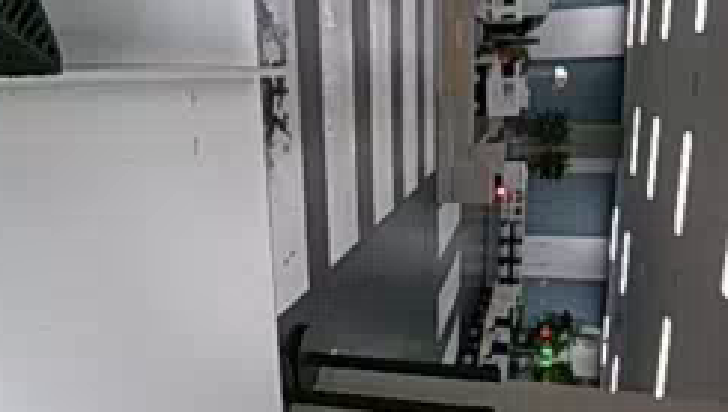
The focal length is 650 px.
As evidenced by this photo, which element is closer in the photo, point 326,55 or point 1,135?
point 1,135

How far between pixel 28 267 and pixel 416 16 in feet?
17.389

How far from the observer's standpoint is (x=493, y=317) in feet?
35.469

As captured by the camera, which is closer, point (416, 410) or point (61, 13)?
point (61, 13)

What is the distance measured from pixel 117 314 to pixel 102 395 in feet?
0.182

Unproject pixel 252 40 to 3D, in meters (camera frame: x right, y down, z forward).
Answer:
(-0.110, -0.160, 0.633)

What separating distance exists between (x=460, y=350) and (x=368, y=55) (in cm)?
619.4

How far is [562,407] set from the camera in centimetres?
283.0

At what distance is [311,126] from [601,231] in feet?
39.021

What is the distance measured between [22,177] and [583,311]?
14.350 m

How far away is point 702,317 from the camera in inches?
269.68

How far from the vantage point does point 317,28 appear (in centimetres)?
310.0

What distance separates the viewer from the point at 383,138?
439.1 centimetres

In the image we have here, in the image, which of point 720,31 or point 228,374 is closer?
point 228,374

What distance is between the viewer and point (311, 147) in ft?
9.990

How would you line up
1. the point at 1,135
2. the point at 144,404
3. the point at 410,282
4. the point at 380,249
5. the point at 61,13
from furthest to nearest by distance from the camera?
the point at 410,282, the point at 380,249, the point at 144,404, the point at 61,13, the point at 1,135

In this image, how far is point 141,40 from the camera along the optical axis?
463mm

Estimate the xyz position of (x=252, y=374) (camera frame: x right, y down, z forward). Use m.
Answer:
(-0.115, 0.173, 0.644)

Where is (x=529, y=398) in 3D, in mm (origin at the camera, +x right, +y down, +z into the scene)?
(731, 862, 2900)

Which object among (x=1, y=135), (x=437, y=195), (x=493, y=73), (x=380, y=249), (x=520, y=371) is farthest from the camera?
(x=520, y=371)

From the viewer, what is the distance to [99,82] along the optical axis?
1.350 ft

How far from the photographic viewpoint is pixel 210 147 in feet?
1.817

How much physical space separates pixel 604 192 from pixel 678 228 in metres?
5.559
